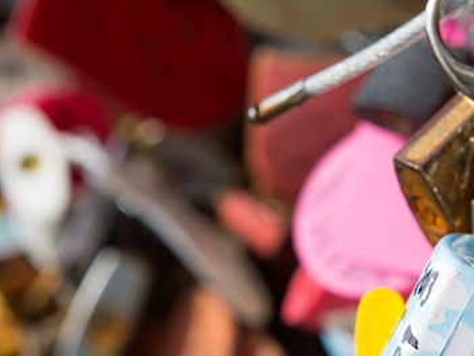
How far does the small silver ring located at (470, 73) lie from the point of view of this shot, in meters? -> 0.186 m
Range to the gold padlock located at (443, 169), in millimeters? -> 189 mm
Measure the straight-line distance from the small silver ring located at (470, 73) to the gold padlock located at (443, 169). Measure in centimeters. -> 1.6 cm
